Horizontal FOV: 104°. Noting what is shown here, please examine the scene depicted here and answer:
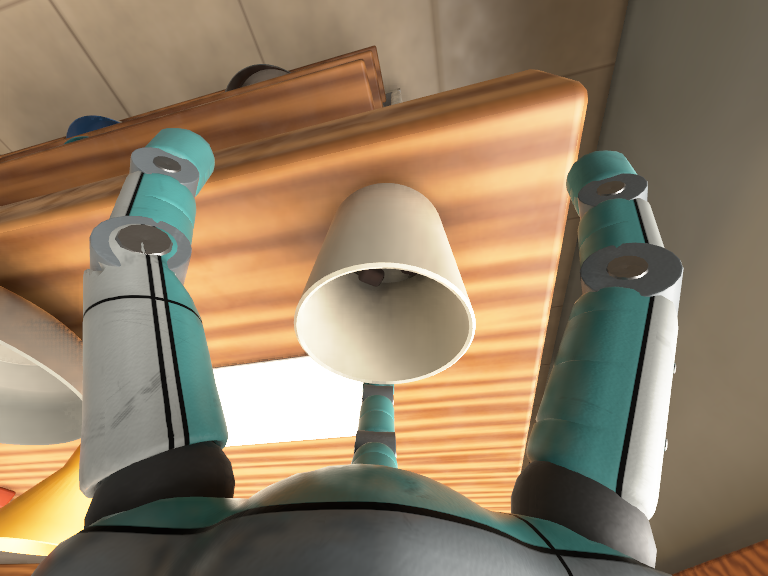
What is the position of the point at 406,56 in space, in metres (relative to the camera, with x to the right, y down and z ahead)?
(0.065, -0.672, 0.876)

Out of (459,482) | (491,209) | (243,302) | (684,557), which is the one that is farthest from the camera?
(684,557)

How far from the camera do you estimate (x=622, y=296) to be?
0.201 feet

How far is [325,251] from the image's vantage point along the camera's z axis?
0.468ft

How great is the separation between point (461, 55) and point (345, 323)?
100.7 centimetres

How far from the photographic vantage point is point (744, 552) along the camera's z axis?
1.806 feet

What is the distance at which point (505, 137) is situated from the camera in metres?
0.168

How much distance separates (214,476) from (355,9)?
109.3 cm

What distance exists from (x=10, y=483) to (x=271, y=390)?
70.3 centimetres

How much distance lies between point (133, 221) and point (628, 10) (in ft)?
4.070

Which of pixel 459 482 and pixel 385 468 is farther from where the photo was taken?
pixel 459 482

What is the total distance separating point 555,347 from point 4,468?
6.586 feet

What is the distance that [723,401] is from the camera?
703 millimetres

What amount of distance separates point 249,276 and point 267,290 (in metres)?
0.018

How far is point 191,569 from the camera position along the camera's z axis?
1.04 inches

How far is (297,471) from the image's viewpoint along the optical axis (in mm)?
515

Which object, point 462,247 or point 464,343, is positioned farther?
point 462,247

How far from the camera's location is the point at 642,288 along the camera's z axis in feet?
0.201

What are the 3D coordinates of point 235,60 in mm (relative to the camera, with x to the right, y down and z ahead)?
(-438, -671, 890)

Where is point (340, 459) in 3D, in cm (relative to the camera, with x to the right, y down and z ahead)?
(-6.9, 27.1, 47.7)

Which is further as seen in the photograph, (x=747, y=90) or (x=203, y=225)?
(x=747, y=90)

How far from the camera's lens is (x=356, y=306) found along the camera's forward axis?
0.201 m

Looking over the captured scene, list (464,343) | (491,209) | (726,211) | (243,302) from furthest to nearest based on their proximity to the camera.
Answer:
(726,211), (243,302), (491,209), (464,343)
